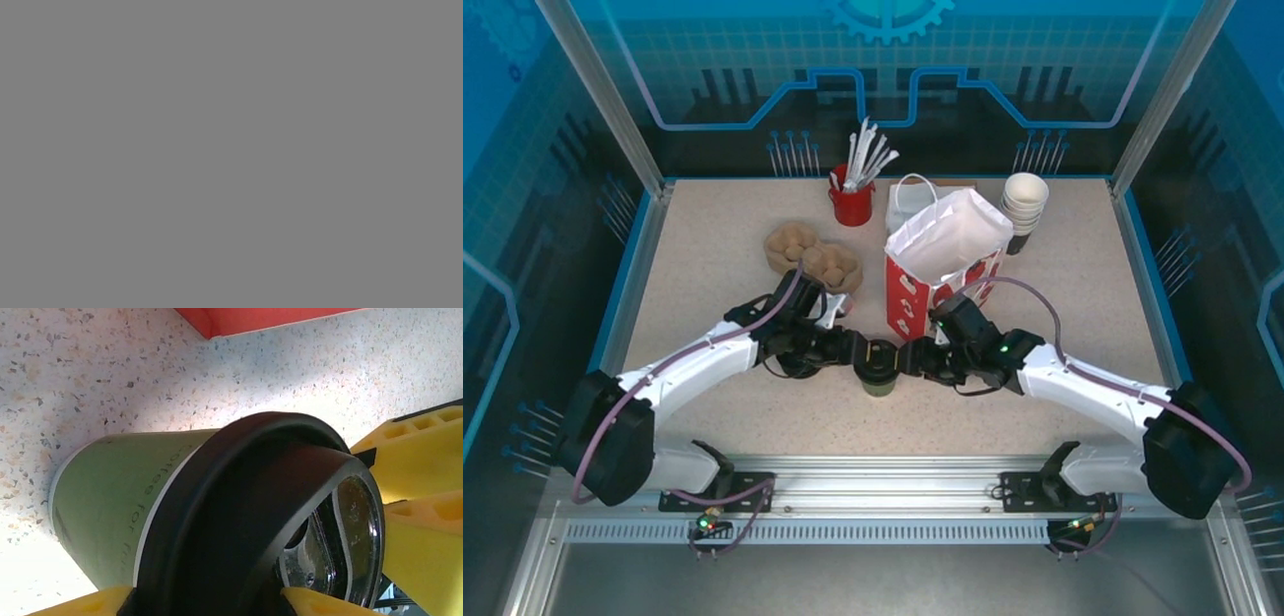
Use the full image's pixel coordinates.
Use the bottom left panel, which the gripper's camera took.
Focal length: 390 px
| the olive-green paper cup at <112, 505> left-right relation to gripper | Left. |
| the black lid at <241, 544> offset from gripper (L/R) | Right: 0.7 cm. |
| forward end effector travel left to the olive-green paper cup at <112, 505> | 3.0 cm. |
